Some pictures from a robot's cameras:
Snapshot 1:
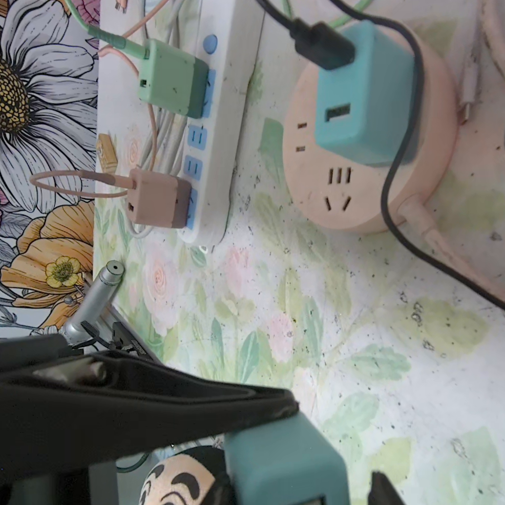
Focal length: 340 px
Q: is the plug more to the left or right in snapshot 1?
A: right
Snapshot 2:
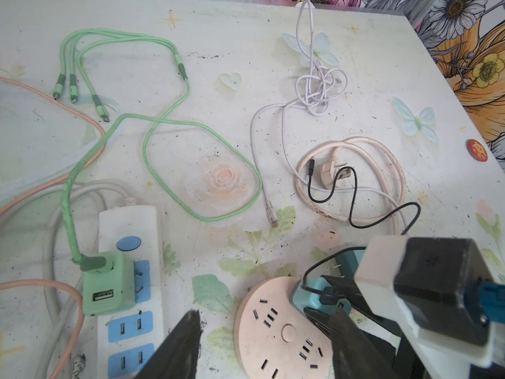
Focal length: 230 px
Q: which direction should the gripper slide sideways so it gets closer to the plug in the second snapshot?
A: right
